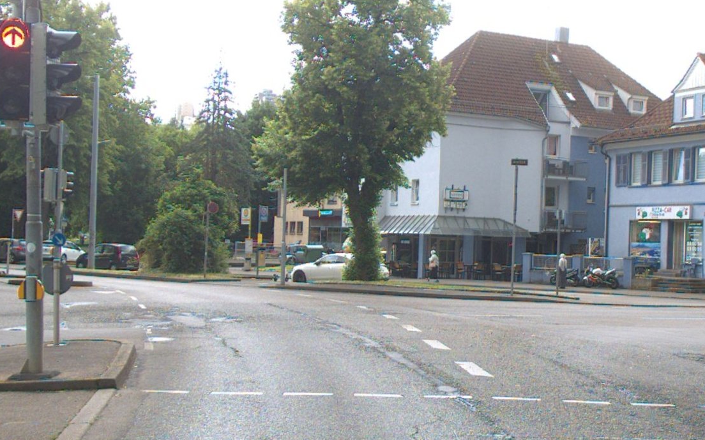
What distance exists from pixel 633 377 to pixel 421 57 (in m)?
23.3

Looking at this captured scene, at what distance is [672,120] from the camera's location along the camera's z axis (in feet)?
167

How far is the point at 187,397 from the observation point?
394 inches

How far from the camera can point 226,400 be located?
9772 mm

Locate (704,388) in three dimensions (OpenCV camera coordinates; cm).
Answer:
(406, 186, 1160)

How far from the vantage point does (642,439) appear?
819 centimetres

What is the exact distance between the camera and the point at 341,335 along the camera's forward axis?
16.8 metres

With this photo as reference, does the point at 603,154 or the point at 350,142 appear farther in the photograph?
the point at 603,154

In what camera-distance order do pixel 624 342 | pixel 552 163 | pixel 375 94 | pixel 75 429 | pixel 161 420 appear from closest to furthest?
pixel 75 429 → pixel 161 420 → pixel 624 342 → pixel 375 94 → pixel 552 163

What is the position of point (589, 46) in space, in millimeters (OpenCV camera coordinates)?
(15508, -10881, 66736)

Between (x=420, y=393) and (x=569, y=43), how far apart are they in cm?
5914

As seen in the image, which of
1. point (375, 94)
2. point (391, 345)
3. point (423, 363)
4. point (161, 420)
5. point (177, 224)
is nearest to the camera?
point (161, 420)

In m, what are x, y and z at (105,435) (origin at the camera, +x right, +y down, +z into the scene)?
(-1.87, 1.56, 7.95)

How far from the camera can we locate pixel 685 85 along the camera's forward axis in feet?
162

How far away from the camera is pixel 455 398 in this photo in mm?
10103

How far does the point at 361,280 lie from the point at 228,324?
19.9 metres

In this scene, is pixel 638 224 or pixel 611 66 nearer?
pixel 638 224

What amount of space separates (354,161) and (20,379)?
2690 cm

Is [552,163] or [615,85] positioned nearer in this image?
[552,163]

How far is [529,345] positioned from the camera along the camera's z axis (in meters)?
16.1

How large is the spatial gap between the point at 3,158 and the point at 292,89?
37.8 m

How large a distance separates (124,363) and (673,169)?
42.3 meters

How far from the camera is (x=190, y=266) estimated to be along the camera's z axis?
4396 centimetres
